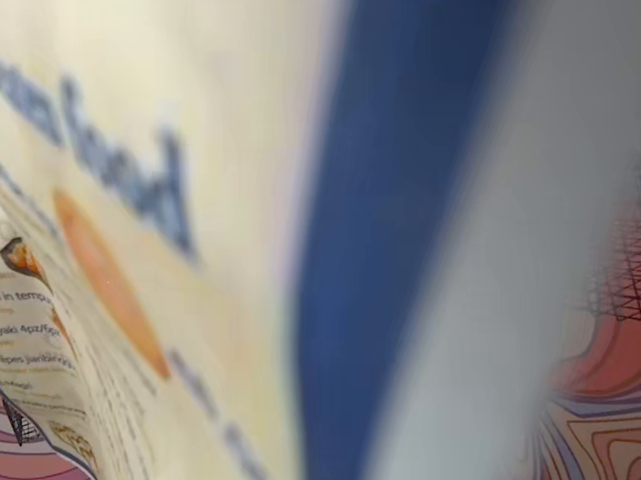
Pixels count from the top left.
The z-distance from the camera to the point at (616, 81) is 5.0 centimetres.
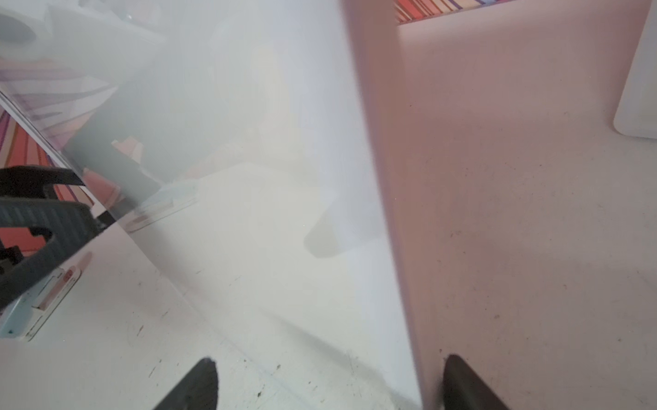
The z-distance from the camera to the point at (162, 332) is 33.3 centimetres.
